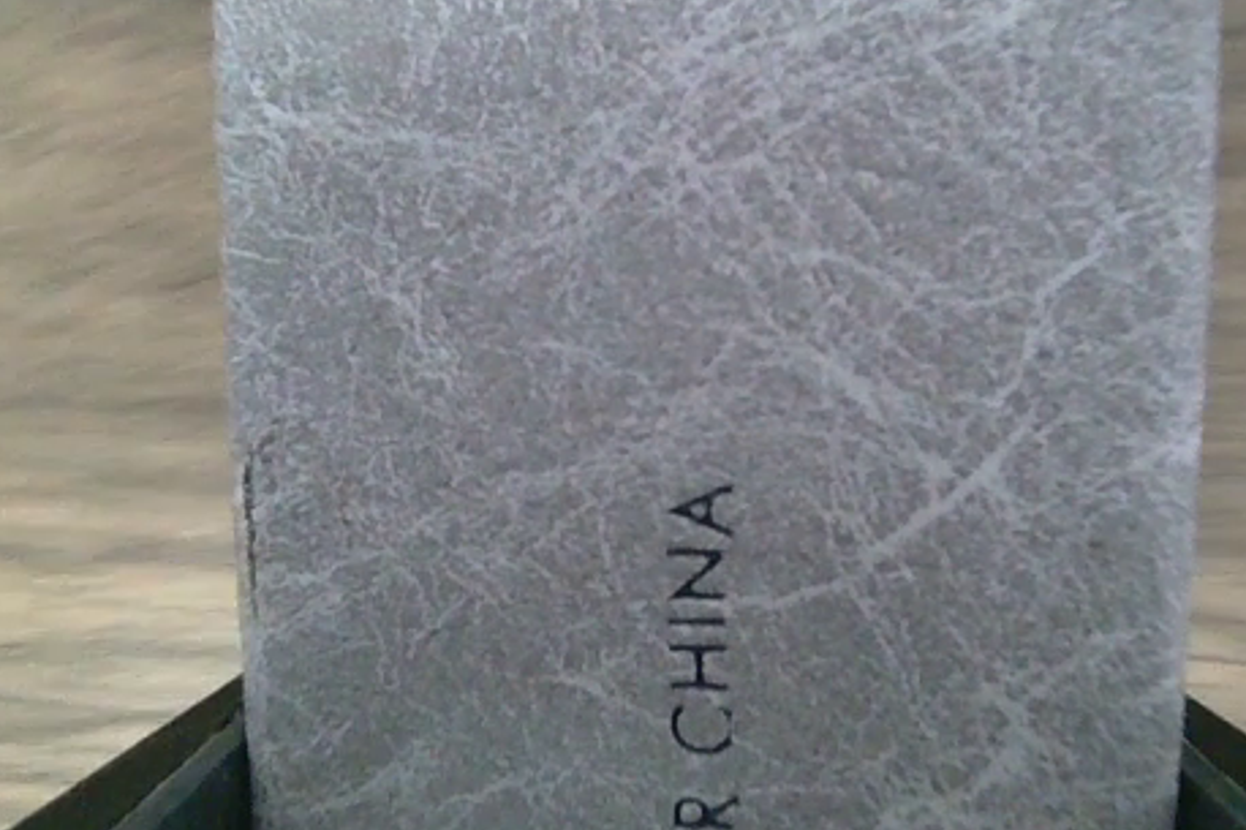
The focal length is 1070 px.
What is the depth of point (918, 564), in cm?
6.8
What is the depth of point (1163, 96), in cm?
6.5
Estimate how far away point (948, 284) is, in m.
0.066
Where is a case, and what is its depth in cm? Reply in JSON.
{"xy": [722, 322], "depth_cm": 6.7}
